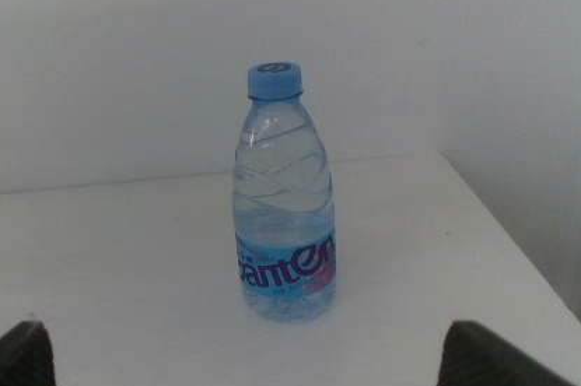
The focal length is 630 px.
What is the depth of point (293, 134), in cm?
36.1
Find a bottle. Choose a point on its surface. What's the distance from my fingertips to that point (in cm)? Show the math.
Where the fingertips would meet: pixel (248, 367), depth ≈ 11.9 cm
Bottle: pixel (283, 202), depth ≈ 37.3 cm
Ahead = object depth - fingertip depth = 37.3 - 11.9 = 25.4 cm
Right of the fingertips ≈ 3.5 cm
Down from the fingertips ≈ -3.0 cm
Total distance = √(ahead² + right² + down²) = √(25.4² + 3.5² + (-3.0)²) = 25.8 cm
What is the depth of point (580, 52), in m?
0.584
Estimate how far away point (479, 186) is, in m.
0.654
